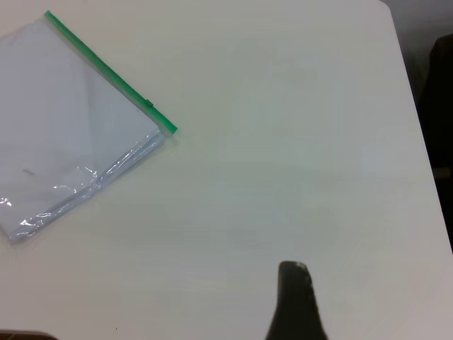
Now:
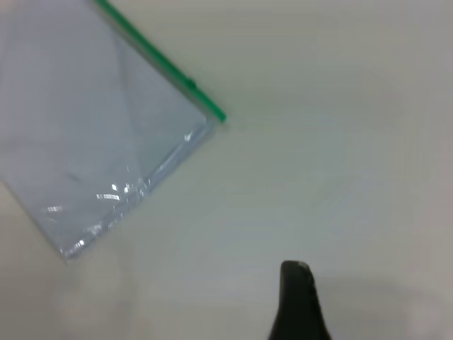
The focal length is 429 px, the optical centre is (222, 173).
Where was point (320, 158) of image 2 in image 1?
[256, 164]
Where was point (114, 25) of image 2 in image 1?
[84, 58]
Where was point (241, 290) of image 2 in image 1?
[182, 271]
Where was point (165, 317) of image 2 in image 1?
[106, 296]
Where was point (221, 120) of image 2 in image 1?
[173, 131]
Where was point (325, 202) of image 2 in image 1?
[260, 198]
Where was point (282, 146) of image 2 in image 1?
[224, 154]
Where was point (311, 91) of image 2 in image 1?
[249, 115]
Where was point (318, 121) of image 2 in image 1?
[255, 137]
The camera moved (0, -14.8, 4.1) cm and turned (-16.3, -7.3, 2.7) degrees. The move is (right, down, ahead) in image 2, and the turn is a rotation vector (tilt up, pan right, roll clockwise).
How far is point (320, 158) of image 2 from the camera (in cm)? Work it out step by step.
In image 1: (256, 164)
Lens distortion: small
Corrected for the turn = (256, 164) rotated by (16.3, 7.3, -2.7) degrees = (312, 33)
Shift in y = 33 - 158 = -125 px
Pixels from centre = 33 - 173 = -140 px
Depth = (focal length * move down - pixels from centre * move ahead) / shift = (429 * (-14.8) - (-140) * 4.1) / (-125) = (-6349.2 - (-574)) / (-125) = -5775.2 / (-125) = 46.2 cm
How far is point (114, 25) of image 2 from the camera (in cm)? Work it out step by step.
In image 1: (84, 58)
Lens distortion: small
Corrected for the turn = (84, 58) rotated by (16.3, 7.3, -2.7) degrees = (121, -74)
Shift in y = -74 - 25 = -99 px
Pixels from centre = -74 - 173 = -247 px
Depth = (focal length * move down - pixels from centre * move ahead) / shift = (429 * (-14.8) - (-247) * 4.1) / (-99) = (-6349.2 - (-1012.7)) / (-99) = -5336.5 / (-99) = 53.9 cm
